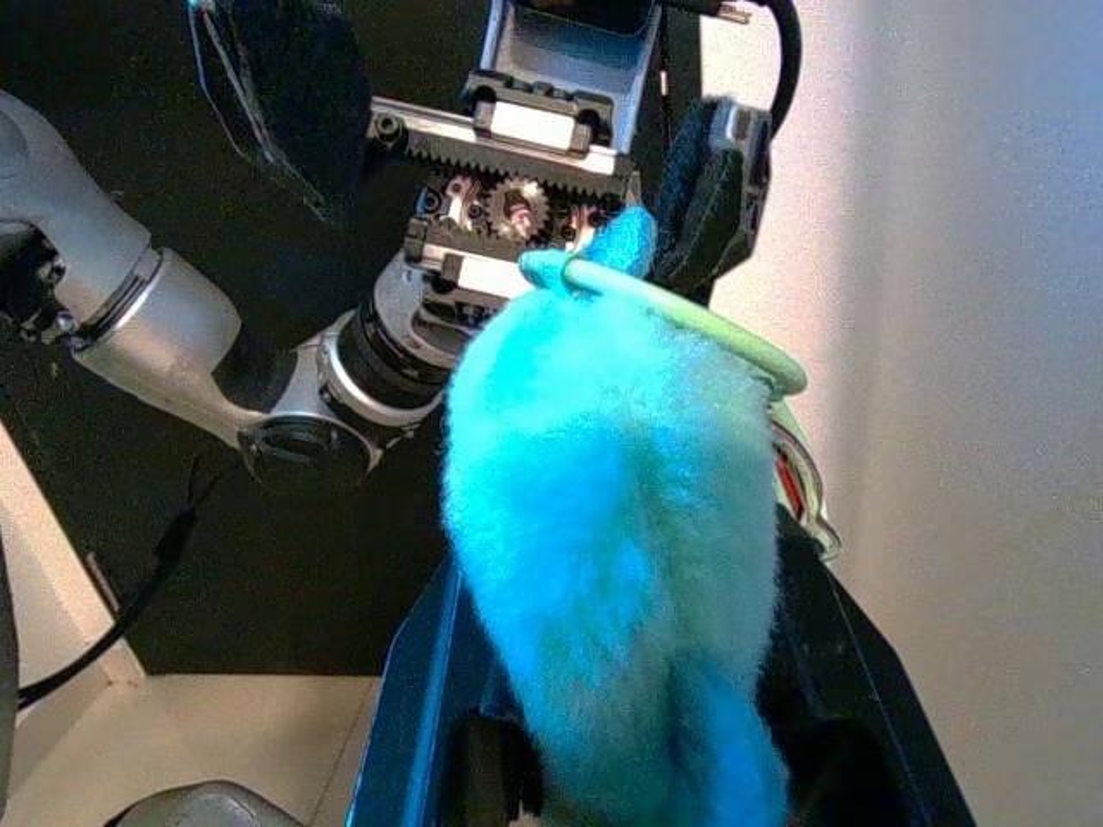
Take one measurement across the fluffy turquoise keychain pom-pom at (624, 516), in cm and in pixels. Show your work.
Physical size: about 3.4 cm
Endpoints: (444, 510), (776, 522)
Size in the image = sqrt((776 - 444)^2 + (522 - 510)^2) = 332 px
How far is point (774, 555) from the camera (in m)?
0.07
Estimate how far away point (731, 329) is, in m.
0.07
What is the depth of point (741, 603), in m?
0.07
